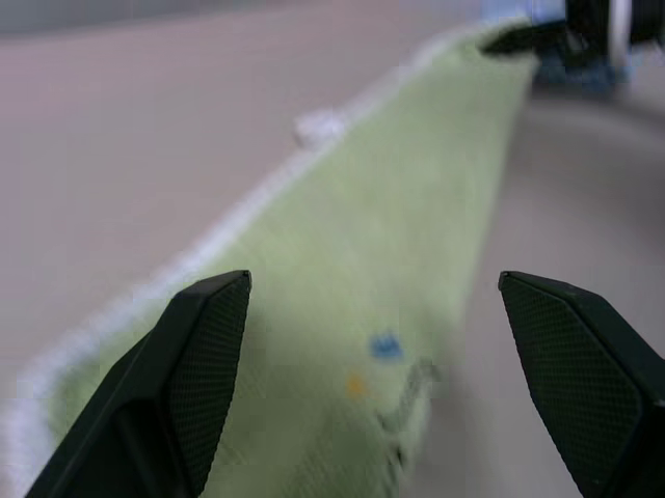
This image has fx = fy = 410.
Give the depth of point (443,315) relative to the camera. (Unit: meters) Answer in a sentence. Point (443,315) has a depth from the camera of 0.163 m.
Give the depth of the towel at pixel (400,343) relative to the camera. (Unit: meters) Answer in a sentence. The towel at pixel (400,343) has a depth from the camera of 0.148 m.
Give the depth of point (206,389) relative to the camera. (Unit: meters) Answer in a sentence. Point (206,389) has a depth from the camera of 0.072 m.
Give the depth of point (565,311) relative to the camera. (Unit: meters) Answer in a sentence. Point (565,311) has a depth from the camera of 0.075 m.
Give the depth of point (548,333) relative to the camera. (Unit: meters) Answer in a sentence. Point (548,333) has a depth from the camera of 0.082 m.
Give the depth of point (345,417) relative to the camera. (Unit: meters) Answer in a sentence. Point (345,417) has a depth from the camera of 0.120 m.
